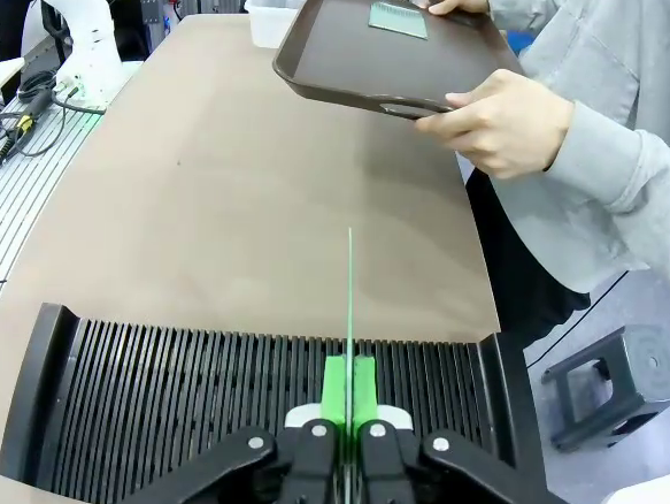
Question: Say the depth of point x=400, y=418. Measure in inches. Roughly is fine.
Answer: around 5 inches

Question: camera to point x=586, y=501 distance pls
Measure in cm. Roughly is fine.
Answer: around 105 centimeters

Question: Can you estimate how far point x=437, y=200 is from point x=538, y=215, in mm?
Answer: around 140 millimeters

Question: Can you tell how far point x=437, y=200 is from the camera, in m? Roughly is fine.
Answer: around 0.55 meters

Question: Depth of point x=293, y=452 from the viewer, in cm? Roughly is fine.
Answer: around 10 centimeters

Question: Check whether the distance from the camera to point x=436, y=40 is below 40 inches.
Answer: yes

